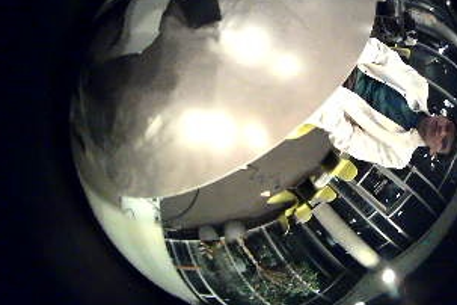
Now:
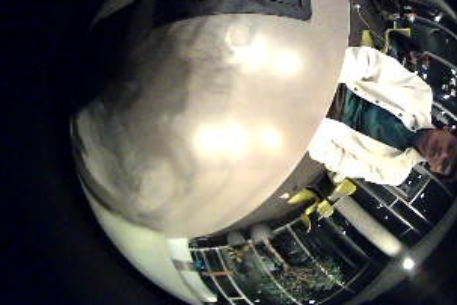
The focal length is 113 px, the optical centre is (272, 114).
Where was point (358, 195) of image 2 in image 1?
[337, 204]
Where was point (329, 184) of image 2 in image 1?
[310, 189]
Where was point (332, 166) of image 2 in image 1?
[342, 141]
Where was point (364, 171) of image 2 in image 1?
[372, 148]
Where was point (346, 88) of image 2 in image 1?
[358, 69]
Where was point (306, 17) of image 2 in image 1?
out of view
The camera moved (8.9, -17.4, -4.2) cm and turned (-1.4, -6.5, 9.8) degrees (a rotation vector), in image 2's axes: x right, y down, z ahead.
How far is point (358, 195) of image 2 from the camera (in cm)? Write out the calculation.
Same point in image 1: (337, 204)
Lens distortion: too large to triangulate
Depth ≈ 262.9 cm
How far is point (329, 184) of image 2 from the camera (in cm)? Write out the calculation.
Same point in image 1: (310, 189)
Lens distortion: too large to triangulate
Depth ≈ 235.3 cm
